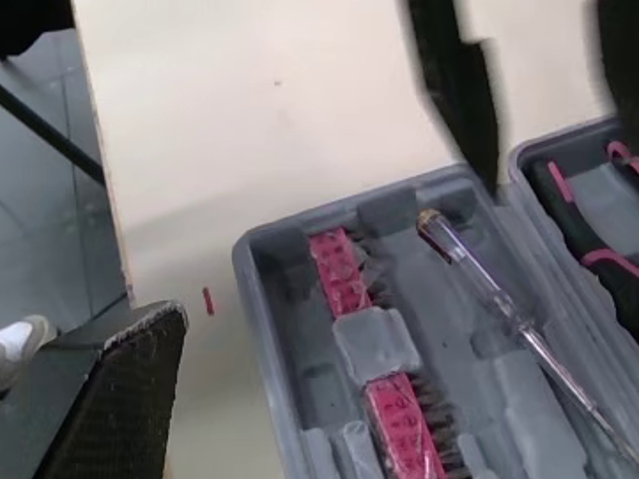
| point (x=510, y=280) depth value | 28 centimetres |
| distance point (x=439, y=412) to point (x=321, y=442) | 4 centimetres |
| how much farther point (x=315, y=227) is than point (x=321, y=442) | 6 centimetres |
| closer one (point (x=535, y=343), point (x=379, y=246)) | point (x=535, y=343) |
